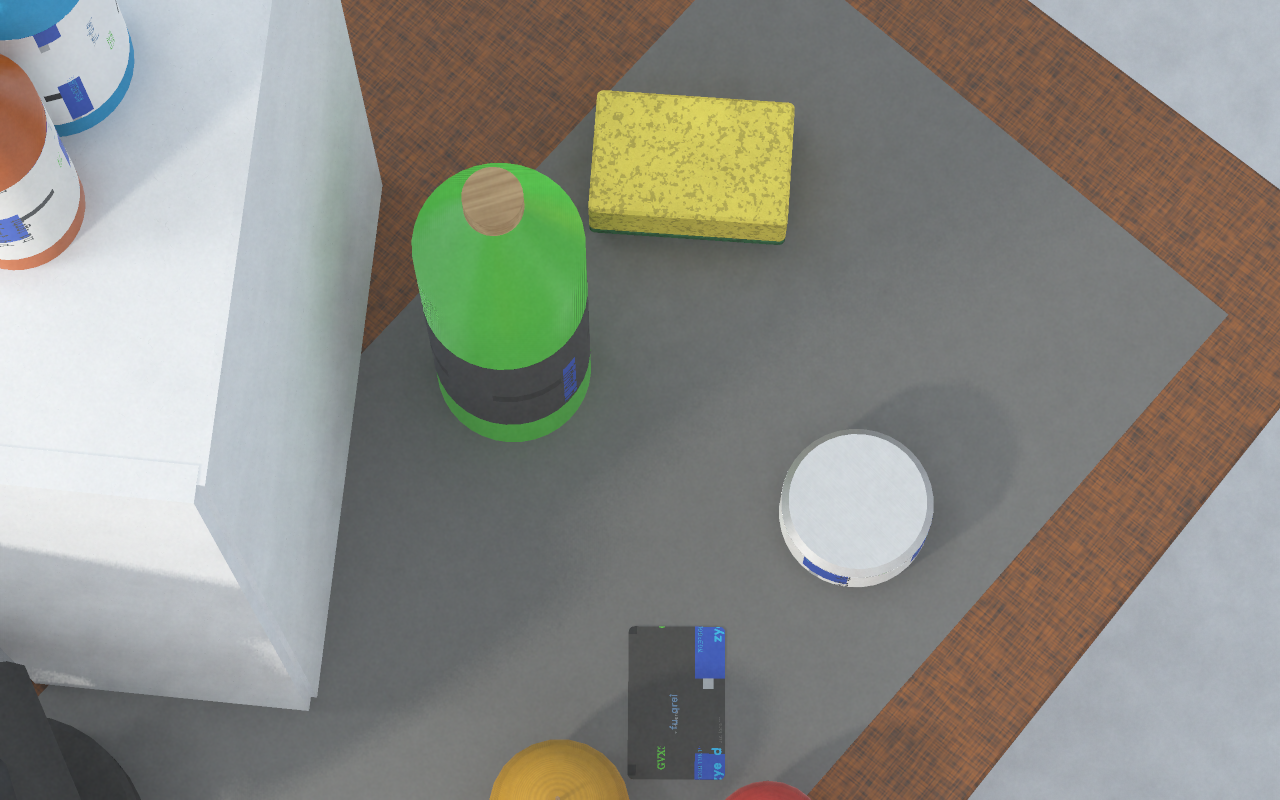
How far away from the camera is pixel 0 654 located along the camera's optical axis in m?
1.800

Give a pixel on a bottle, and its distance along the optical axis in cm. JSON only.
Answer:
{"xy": [505, 299], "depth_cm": 167.3}

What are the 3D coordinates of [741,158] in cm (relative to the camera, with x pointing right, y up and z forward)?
(5.8, 13.7, 191.4)

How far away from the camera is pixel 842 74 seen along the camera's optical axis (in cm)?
197.1

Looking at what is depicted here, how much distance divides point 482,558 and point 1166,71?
3.169 feet

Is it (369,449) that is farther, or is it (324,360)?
(369,449)

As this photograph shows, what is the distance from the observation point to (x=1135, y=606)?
99.78 inches

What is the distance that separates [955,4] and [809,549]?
350 mm

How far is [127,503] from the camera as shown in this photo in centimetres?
139.4

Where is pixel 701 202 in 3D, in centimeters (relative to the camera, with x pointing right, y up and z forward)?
(3.5, 11.2, 190.8)

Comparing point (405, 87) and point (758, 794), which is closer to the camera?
point (758, 794)

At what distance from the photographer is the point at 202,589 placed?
1559mm

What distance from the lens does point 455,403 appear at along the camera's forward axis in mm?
1881

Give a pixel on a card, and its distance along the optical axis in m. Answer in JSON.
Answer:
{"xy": [676, 703], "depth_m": 1.874}

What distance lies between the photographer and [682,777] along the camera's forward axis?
1863mm

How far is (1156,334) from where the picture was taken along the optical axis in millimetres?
1930

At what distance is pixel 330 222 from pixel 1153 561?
0.514 metres

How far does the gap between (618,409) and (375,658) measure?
0.649ft

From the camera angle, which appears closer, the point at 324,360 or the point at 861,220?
the point at 324,360
